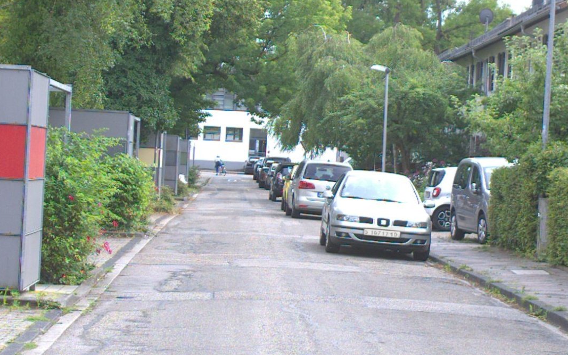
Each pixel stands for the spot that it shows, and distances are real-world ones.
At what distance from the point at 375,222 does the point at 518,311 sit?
10057 millimetres

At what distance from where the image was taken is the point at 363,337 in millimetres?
15711

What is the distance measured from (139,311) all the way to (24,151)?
6.38ft

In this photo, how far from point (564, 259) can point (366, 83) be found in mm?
36340

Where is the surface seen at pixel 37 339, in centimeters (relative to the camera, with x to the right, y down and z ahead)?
(-198, 130, 1466)

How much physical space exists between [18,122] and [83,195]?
3441 mm

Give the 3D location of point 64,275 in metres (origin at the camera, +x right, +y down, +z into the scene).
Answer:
(-2.58, 1.14, 21.37)

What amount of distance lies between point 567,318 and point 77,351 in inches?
285

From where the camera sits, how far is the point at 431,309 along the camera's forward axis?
1922cm

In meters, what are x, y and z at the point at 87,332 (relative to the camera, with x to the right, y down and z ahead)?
(-1.68, 1.32, 15.56)

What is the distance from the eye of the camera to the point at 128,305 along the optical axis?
18.6 metres

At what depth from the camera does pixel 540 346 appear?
16.1 meters

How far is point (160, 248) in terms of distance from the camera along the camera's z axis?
29.0 meters

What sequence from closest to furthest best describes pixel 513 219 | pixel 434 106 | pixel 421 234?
pixel 421 234, pixel 513 219, pixel 434 106

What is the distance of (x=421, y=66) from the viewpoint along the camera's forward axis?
60756 millimetres

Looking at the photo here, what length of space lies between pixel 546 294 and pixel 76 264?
554cm

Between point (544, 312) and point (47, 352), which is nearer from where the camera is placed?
point (47, 352)

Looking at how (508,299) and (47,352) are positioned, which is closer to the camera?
(47,352)

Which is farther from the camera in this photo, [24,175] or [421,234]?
[421,234]

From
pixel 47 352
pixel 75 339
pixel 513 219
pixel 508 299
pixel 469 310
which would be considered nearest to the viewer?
pixel 47 352

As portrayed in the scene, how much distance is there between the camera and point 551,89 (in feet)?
104

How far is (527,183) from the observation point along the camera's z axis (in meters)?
32.2

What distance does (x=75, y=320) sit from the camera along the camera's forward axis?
1653 cm
